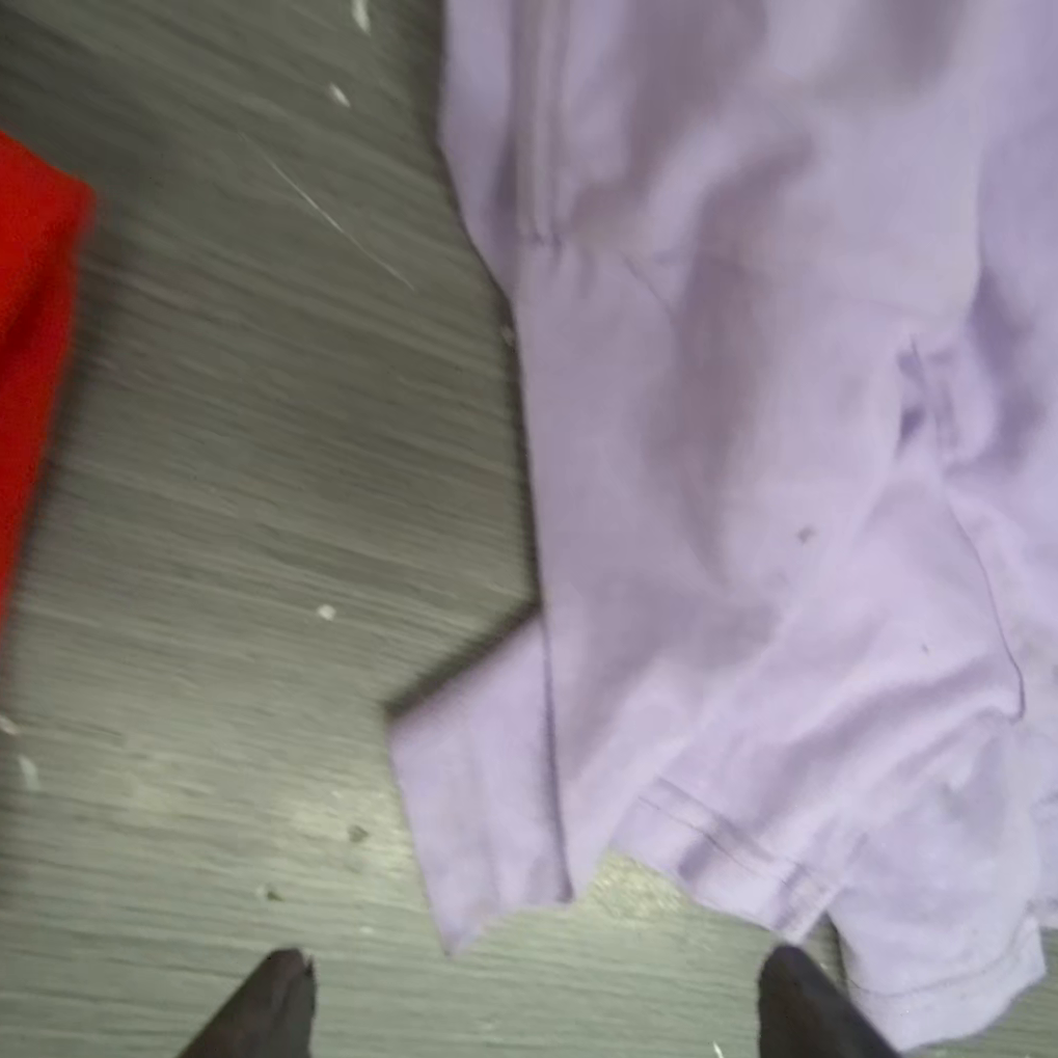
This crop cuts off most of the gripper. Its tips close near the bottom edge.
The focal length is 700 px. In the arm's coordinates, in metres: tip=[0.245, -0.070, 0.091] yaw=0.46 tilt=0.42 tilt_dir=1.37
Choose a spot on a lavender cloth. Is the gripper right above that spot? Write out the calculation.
Lavender cloth: pixel (1012, 386)
Going straight down, the gripper lands at: (431, 775)
Gap right in the image ≈ 0.121 m
Gap up in the image ≈ 0.085 m
Image right, in the arm's axes = (cos(yaw), sin(yaw)) = (cos(0.46), sin(0.46)) = (0.896, 0.444)
Image up, in the arm's axes = (-sin(yaw), cos(yaw)) = (-0.444, 0.896)
Move = gap right · image right + gap up · image up = 0.121 · (0.896, 0.444) + 0.085 · (-0.444, 0.896) = (0.071, 0.130) m
Goal = tip + move = (0.245, -0.070) + (0.071, 0.130) = (0.316, 0.060) m
Length of the move = √(0.071² + 0.130²) = 0.148 m
Lined up (within 0.02 m)? 0.148 ≥ 0.02, so no
